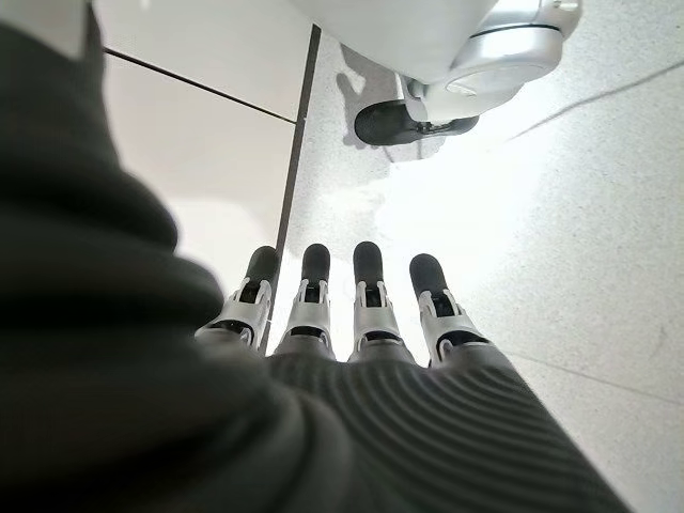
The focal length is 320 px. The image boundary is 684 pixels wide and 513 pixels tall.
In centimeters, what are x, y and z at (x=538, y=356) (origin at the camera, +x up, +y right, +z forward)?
(-16.7, 37.7, 53.9)

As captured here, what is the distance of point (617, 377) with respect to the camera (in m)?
0.503

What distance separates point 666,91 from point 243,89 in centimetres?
55.7

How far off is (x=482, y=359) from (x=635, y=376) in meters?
0.645

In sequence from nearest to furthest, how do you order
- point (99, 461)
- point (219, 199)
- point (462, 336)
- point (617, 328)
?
point (99, 461) → point (462, 336) → point (219, 199) → point (617, 328)

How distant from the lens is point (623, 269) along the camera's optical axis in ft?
1.564

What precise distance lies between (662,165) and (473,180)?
244 mm

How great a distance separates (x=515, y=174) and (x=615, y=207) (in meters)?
0.145

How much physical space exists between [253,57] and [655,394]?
753mm

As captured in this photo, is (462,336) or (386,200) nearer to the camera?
(462,336)

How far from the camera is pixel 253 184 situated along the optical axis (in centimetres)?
41.9

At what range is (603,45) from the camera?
1.393 ft

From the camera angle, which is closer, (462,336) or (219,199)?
(462,336)

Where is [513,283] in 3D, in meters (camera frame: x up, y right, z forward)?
(-0.043, 0.328, 0.527)

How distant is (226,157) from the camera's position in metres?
0.347

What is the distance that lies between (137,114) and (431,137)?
0.418 metres

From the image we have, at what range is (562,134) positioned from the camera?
18.22 inches

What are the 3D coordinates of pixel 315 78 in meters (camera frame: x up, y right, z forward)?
(0.298, 0.003, 0.534)

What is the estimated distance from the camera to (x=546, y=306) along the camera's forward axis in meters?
0.519

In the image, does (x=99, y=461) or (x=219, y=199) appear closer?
(x=99, y=461)

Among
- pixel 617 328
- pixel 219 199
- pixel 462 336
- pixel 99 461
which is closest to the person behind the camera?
pixel 99 461

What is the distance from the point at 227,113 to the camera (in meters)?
0.328

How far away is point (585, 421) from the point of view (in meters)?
0.531
